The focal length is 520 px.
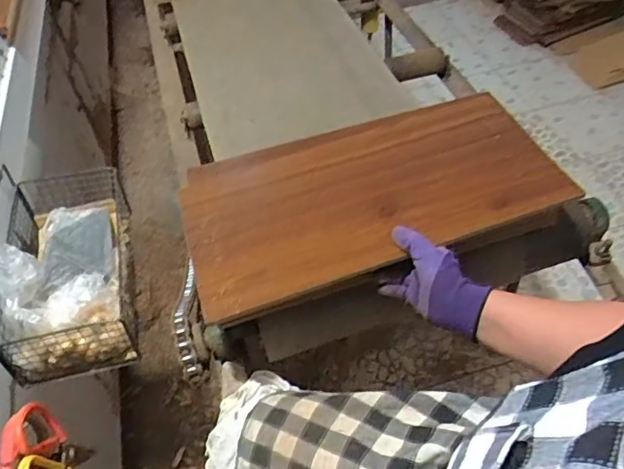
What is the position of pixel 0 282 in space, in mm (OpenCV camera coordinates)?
(-338, 52, 567)

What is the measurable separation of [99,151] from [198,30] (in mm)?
556

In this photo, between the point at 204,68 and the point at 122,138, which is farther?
the point at 122,138

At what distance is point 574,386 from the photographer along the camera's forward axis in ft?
0.98

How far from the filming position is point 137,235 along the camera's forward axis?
6.163ft

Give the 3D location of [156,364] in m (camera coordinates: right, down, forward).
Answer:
(-0.448, 0.373, 1.500)

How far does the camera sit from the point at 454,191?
0.71m

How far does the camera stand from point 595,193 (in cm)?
187.1

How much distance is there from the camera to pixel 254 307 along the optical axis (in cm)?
60.1

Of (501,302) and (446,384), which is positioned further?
(446,384)

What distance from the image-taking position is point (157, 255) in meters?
1.84

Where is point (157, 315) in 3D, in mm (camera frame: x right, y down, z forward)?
(-467, 244, 1582)

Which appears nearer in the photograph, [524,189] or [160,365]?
[524,189]

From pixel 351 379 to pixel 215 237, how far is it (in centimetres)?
91.8

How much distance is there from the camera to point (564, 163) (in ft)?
6.63

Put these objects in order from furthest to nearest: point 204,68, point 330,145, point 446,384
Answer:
point 446,384, point 204,68, point 330,145

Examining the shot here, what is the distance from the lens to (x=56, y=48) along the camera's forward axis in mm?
1584

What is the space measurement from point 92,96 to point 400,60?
4.018ft

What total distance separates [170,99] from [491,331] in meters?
0.99

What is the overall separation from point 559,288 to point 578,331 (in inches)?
44.72

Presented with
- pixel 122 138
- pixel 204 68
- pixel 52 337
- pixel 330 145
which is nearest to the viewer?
pixel 52 337

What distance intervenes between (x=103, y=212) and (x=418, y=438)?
51.5 centimetres

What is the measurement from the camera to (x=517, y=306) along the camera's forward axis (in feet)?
1.82
